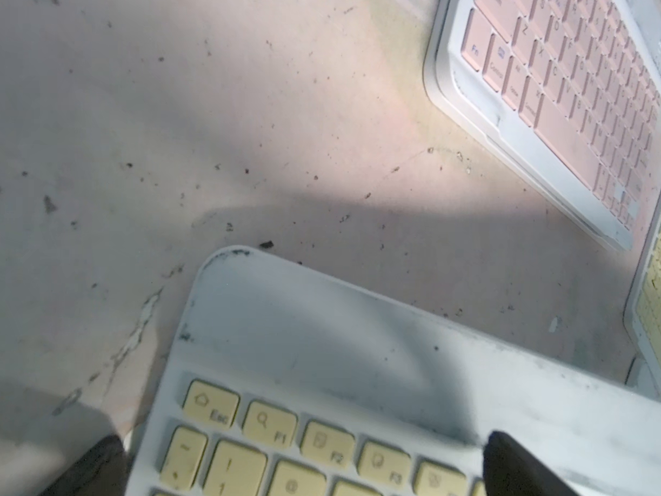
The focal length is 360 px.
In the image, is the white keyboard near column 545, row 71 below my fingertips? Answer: no
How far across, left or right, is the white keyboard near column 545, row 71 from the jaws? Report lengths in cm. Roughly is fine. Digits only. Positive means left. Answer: -12
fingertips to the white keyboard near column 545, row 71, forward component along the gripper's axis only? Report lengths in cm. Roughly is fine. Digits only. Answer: 13
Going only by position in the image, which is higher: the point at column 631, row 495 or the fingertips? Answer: the fingertips
